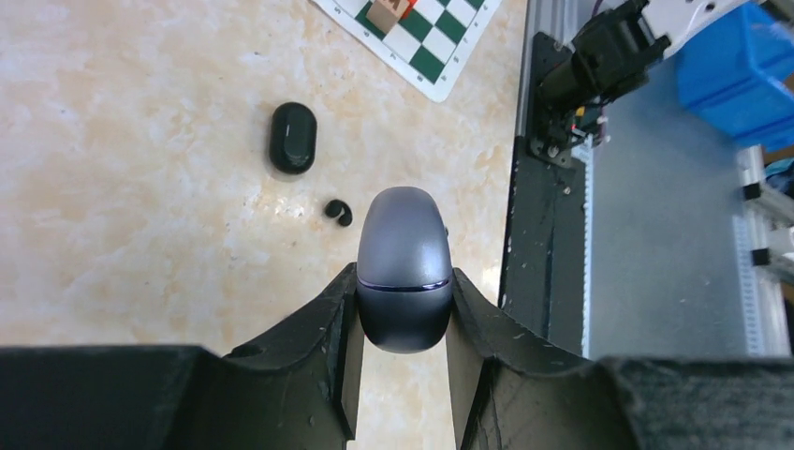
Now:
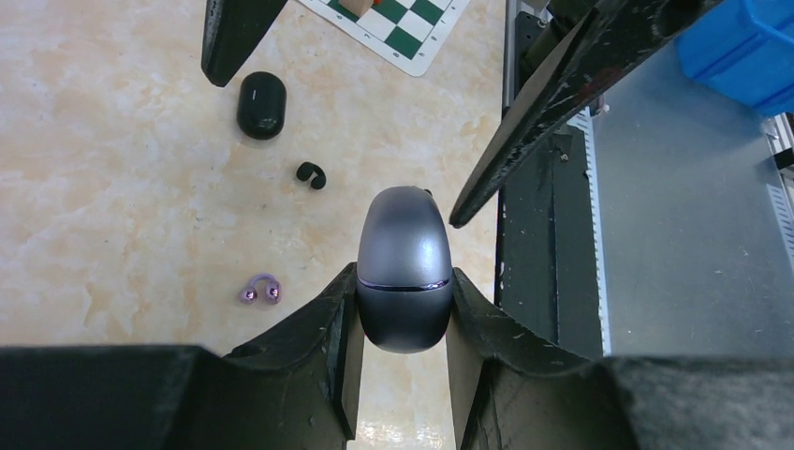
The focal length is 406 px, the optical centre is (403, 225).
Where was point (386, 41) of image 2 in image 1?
[410, 63]
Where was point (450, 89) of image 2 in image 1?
[469, 116]
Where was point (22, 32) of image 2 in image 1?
[46, 48]
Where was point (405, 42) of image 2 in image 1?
[429, 64]
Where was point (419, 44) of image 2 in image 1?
[442, 66]
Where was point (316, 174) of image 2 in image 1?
[344, 212]
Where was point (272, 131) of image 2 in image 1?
[302, 167]
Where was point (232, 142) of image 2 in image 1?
[263, 175]
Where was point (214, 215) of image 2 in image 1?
[248, 254]
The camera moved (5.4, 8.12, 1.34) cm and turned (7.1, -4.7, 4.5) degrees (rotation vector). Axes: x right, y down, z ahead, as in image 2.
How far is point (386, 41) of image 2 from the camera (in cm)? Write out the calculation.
In image 1: (410, 63)
Lens distortion: small
Corrected for the turn = (410, 63) rotated by (-7.1, 4.7, -4.5) degrees = (432, 117)
Disparity in y = 117 - 41 = 76 px
Pixels from centre = 117 - 225 = -108 px
Depth = (focal length * move down - pixels from centre * move ahead) / disparity = (406 * 8.12 - (-108) * 1.34) / 76 = (3296.72 - (-144.72)) / 76 = 3441.44 / 76 = 45.3 cm
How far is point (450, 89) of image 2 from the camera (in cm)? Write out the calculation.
In image 1: (469, 116)
Lens distortion: small
Corrected for the turn = (469, 116) rotated by (-7.1, 4.7, -4.5) degrees = (495, 161)
Disparity in y = 161 - 89 = 72 px
Pixels from centre = 161 - 225 = -64 px
Depth = (focal length * move down - pixels from centre * move ahead) / disparity = (406 * 8.12 - (-64) * 1.34) / 72 = (3296.72 - (-85.76)) / 72 = 3382.48 / 72 = 47.0 cm
